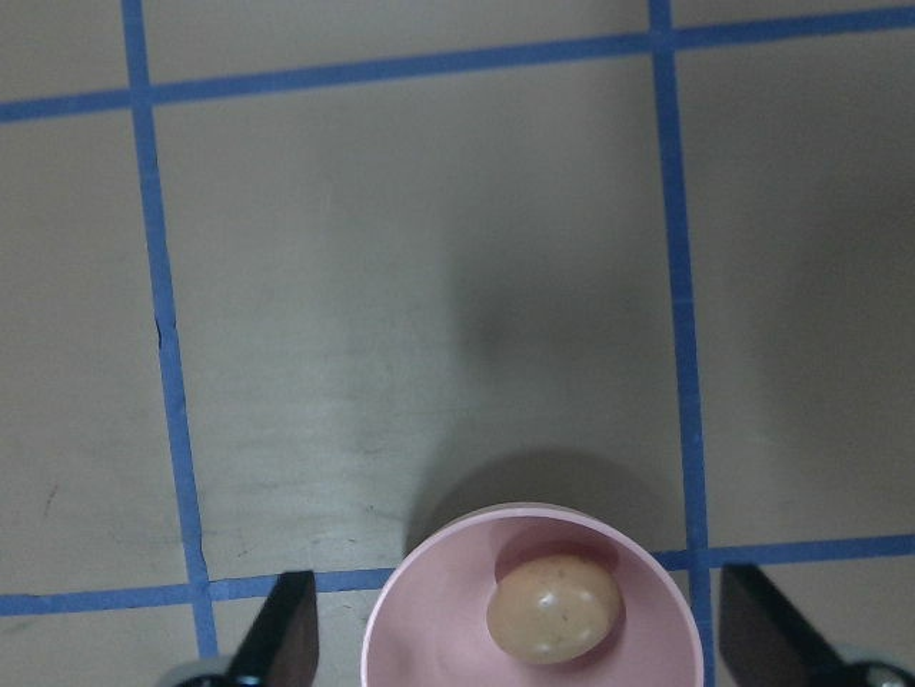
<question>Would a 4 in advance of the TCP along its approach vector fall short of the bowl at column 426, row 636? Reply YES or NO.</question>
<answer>YES</answer>
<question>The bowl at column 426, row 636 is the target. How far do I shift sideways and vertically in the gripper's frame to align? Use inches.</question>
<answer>1.1 in to the left; 3.6 in down</answer>
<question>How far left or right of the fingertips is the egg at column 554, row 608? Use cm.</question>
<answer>2.7 cm to the right</answer>
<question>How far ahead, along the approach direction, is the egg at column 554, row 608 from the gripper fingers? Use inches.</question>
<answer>around 4.6 in</answer>
